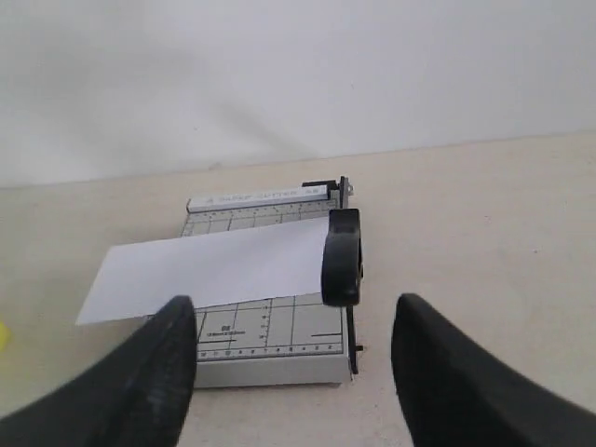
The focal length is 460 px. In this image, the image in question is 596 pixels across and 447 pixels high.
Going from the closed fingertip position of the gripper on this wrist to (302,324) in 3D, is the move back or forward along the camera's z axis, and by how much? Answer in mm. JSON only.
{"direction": "forward", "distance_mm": 249}

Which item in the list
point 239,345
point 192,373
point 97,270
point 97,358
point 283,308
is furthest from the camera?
point 97,270

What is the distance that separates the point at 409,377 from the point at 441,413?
19mm

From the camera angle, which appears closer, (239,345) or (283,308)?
(239,345)

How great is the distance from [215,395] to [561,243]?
34.8cm

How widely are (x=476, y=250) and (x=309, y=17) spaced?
321 millimetres

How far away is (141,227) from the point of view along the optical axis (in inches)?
23.16

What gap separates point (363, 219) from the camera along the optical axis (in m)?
0.528

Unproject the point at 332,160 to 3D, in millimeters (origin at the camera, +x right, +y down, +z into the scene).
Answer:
(51, -61, 647)

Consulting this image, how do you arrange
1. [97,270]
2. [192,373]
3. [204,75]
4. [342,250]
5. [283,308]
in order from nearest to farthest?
1. [192,373]
2. [342,250]
3. [283,308]
4. [97,270]
5. [204,75]

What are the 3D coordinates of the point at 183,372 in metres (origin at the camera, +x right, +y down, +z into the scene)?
(-0.025, 0.038, 0.104)

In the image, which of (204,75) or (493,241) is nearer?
(493,241)

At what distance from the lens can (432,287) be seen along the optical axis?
0.429 m

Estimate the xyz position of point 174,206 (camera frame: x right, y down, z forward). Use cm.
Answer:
(-16.4, 0.3, 61.6)

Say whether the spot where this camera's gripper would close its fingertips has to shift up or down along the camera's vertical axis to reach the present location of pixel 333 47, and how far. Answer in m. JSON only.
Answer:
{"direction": "up", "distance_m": 0.221}

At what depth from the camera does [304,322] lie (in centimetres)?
37.1

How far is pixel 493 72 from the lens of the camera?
1.839ft

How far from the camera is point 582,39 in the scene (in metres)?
0.529

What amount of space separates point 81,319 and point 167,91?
1.044ft

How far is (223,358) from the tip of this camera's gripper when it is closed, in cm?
25.7

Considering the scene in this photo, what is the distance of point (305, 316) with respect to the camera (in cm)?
37.6

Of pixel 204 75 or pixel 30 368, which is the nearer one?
pixel 30 368

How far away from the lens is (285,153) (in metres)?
0.654

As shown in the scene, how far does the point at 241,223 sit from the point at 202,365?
0.581 ft

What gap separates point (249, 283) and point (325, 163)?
0.273 meters

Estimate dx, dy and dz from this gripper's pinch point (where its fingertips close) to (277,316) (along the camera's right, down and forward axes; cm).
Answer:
(-1.6, 6.1, 26.1)

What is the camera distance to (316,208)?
1.634ft
